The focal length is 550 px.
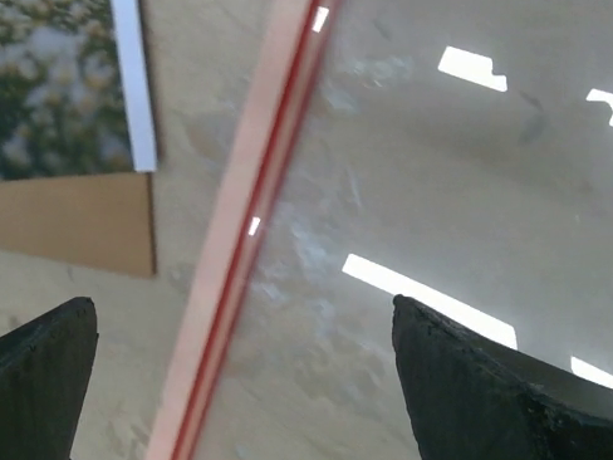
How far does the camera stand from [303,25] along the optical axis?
0.24 metres

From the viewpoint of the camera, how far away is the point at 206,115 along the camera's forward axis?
26.6 cm

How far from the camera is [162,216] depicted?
0.955 ft

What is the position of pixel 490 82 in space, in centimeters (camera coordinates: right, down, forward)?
(7.0, -5.6, 21.5)

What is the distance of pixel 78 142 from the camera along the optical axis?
0.975 ft

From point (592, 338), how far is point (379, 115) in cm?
12.1

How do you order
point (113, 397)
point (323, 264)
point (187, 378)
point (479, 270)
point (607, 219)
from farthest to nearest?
point (113, 397), point (187, 378), point (323, 264), point (479, 270), point (607, 219)

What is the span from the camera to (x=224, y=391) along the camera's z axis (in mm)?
305

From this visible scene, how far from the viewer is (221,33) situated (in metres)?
0.25

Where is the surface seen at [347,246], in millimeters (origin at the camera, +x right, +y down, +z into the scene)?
(18, 8, 254)

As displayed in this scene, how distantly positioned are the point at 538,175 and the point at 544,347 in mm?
70

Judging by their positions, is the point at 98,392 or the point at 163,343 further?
the point at 98,392

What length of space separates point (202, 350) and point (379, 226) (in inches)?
4.96

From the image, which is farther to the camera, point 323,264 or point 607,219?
point 323,264

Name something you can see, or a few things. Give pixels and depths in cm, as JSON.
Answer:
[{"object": "backing board", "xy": [45, 221], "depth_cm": 32.5}]

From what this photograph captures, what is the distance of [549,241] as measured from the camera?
0.726 feet

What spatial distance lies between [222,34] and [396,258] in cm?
13.1

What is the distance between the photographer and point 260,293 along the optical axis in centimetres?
27.9
